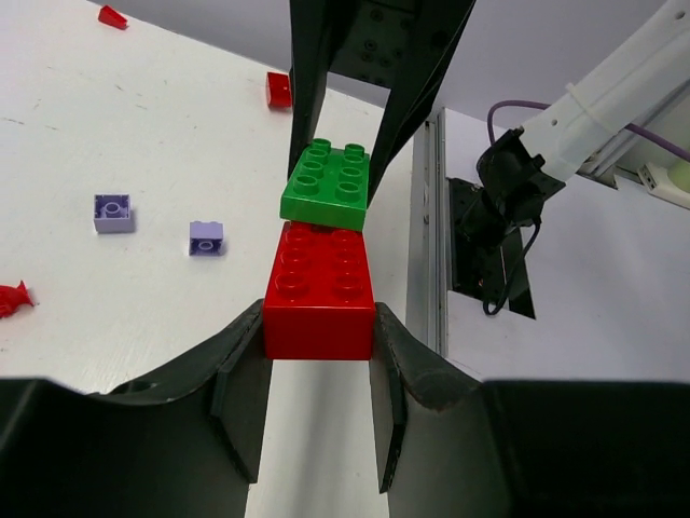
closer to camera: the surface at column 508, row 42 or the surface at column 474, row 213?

The surface at column 474, row 213

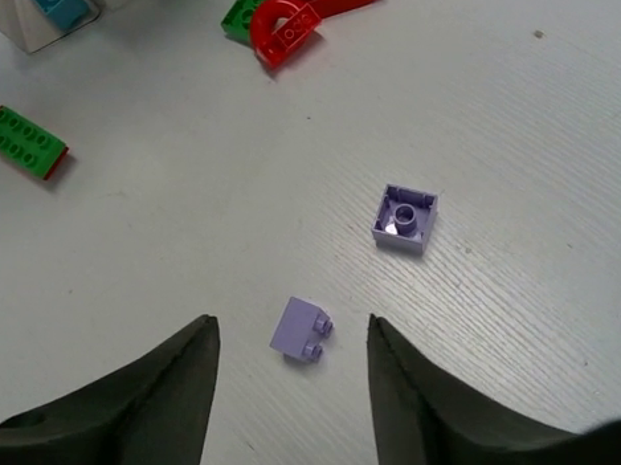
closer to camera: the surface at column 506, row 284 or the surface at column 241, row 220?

The surface at column 506, row 284

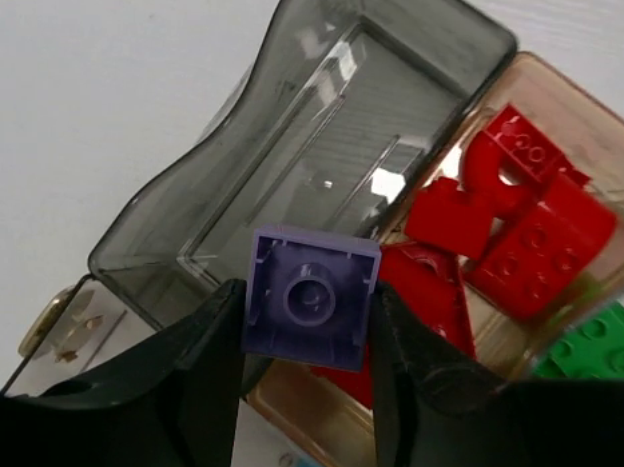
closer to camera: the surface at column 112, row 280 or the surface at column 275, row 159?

The surface at column 112, row 280

